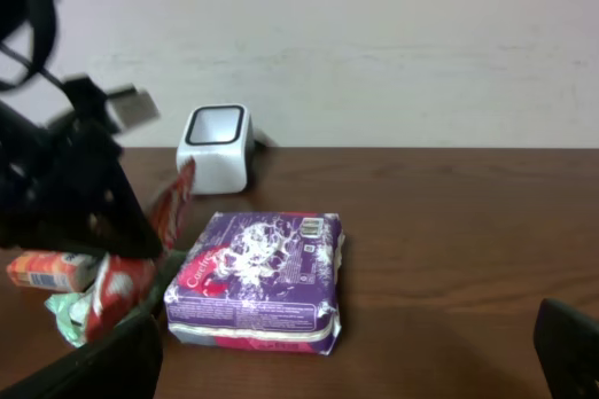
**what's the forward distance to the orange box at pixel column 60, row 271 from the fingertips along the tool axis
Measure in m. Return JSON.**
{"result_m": 0.200}

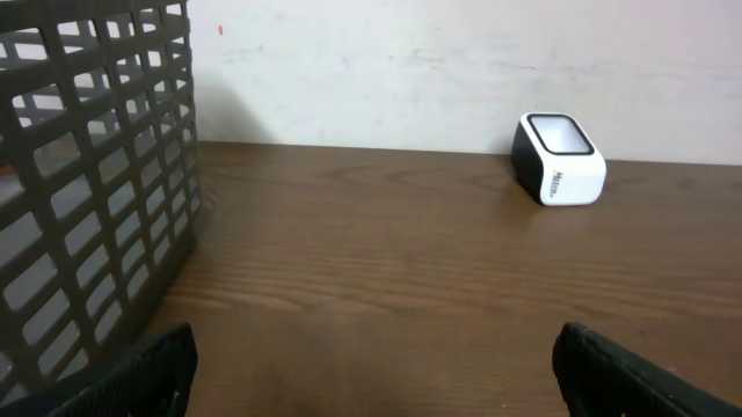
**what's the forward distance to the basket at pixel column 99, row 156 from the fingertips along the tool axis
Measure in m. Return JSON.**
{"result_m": 0.121}

